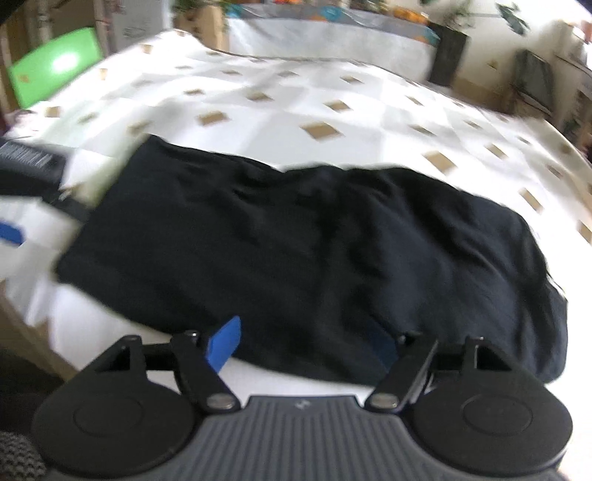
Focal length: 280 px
camera distance difference the surface at (x=143, y=141) vs the surface at (x=307, y=369) (mm): 105
dist the surface at (x=207, y=228) to the surface at (x=125, y=358) (mm): 170
nearer of the surface at (x=221, y=36) and the surface at (x=125, y=358): surface at (x=125, y=358)
line length the surface at (x=143, y=141) to the surface at (x=307, y=369) (mm): 306
camera distance difference the surface at (x=66, y=224) vs the surface at (x=115, y=265) (mm): 46
camera-to-surface at (x=207, y=228) distance (mm): 231
est. distance the surface at (x=221, y=36) to the surface at (x=115, y=265) (mm): 1695
